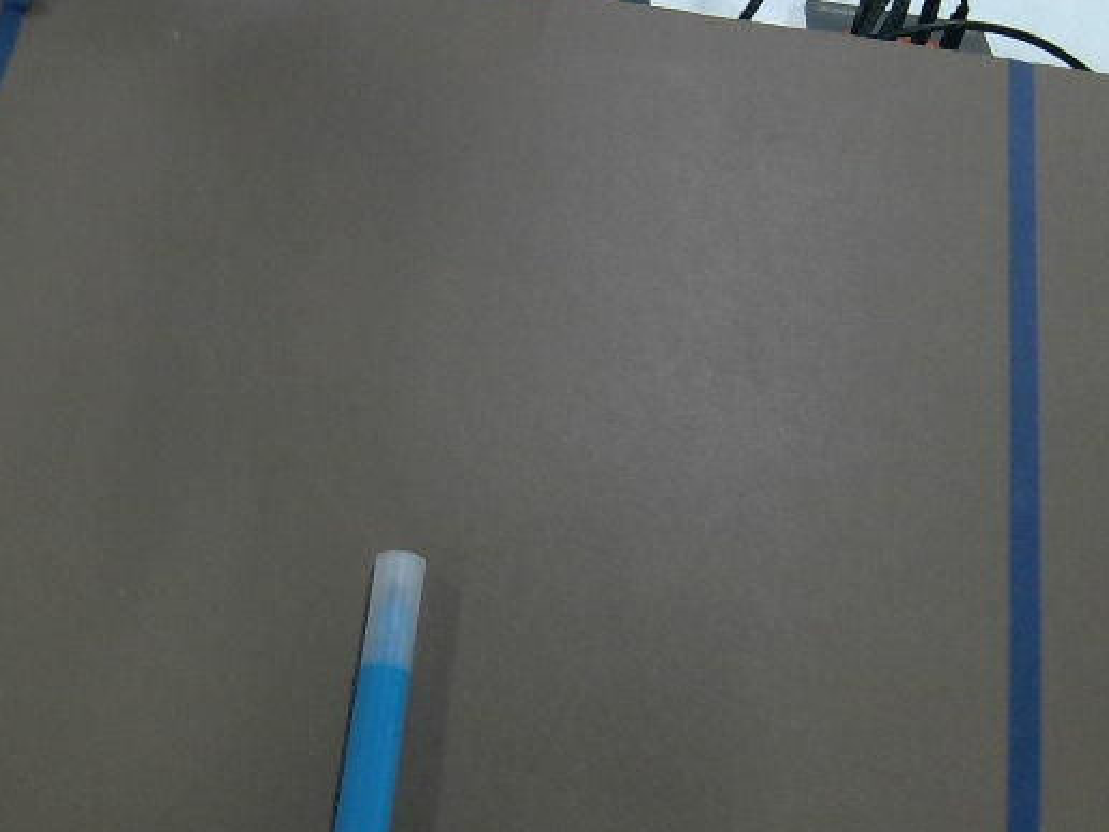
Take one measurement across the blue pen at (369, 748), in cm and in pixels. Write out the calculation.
Real size: about 1.5 cm
Opposite edges: (347, 745), (398, 752)
Size in the image = sqrt((398 - 347)^2 + (752 - 745)^2) = 51 px
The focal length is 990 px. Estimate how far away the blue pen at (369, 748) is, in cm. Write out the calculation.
Depth = focal length * real size / size in the image = 990 * 1.5 / 51 = 29.1 cm
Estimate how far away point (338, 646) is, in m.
0.312
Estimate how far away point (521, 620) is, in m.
0.316
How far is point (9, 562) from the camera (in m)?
0.319
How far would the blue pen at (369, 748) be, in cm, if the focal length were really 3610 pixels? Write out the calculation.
Depth = focal length * real size / size in the image = 3610 * 1.5 / 51 = 106.2 cm
